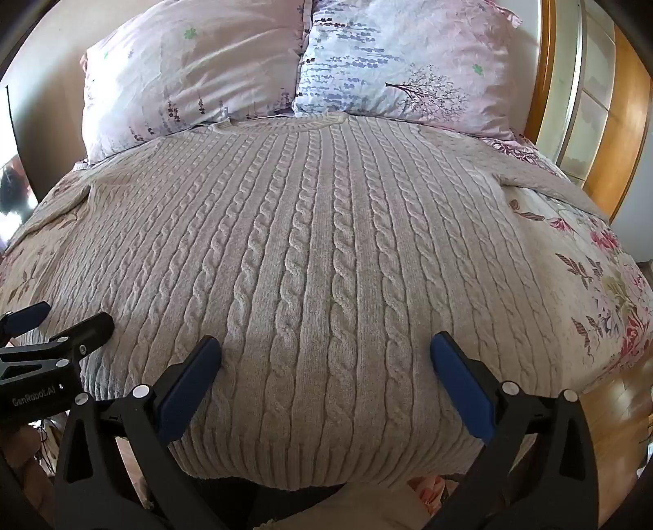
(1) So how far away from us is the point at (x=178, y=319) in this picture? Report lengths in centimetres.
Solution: 11.8 centimetres.
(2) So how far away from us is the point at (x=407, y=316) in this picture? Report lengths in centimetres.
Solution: 11.9 centimetres.
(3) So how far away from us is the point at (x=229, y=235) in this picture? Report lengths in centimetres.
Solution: 16.1 centimetres.
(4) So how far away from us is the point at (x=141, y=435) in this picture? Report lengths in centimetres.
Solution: 4.1 centimetres.
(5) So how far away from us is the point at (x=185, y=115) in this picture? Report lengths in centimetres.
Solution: 34.7 centimetres.
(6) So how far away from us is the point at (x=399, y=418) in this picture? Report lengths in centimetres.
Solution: 8.8 centimetres.
